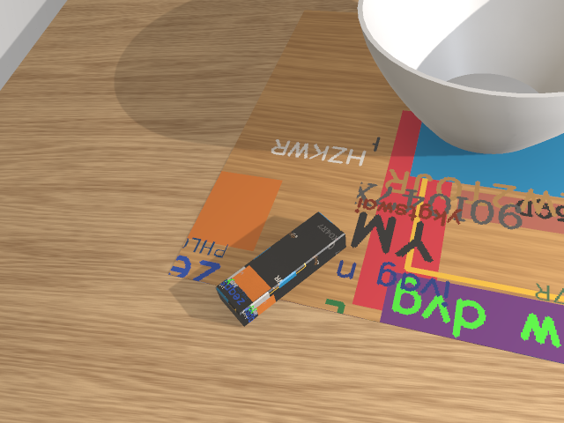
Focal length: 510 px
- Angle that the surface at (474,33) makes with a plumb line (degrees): 34°
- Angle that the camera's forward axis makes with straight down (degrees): 39°
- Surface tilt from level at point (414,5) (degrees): 63°
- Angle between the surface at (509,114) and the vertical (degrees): 21°
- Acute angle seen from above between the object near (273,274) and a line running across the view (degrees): 39°
